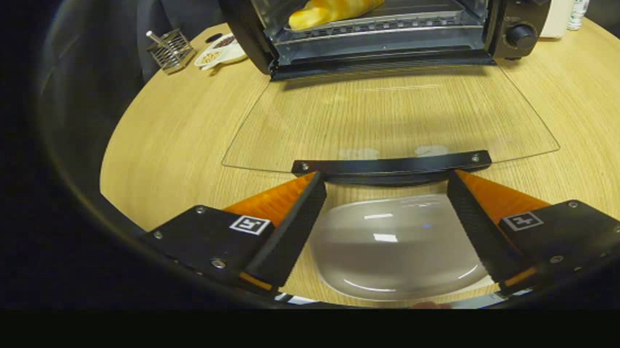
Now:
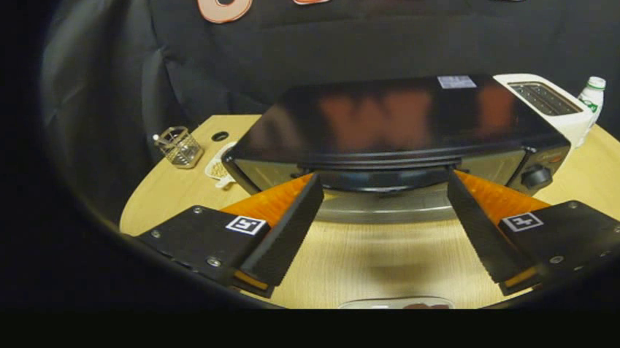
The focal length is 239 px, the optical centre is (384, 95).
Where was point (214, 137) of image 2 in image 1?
[208, 40]
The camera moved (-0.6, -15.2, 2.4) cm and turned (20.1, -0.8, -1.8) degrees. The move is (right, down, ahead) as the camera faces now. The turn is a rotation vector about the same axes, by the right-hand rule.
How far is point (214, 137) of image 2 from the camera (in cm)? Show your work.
In image 1: (208, 40)
Lens distortion: too large to triangulate
Depth ~ 59.0 cm
